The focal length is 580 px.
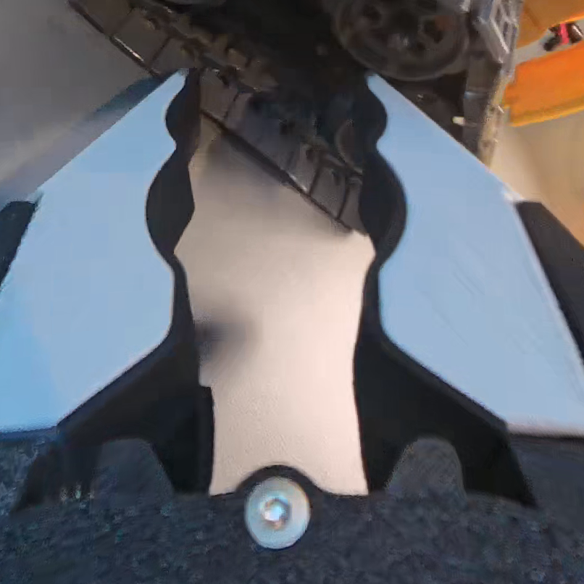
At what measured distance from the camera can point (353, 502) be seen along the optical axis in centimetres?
6.0

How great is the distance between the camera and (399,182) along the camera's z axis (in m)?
0.097

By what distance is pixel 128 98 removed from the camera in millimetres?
138

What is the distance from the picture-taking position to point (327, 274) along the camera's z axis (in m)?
0.177

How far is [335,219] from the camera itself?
0.579 ft

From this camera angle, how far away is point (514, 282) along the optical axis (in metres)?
0.082

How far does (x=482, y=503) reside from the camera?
60 mm
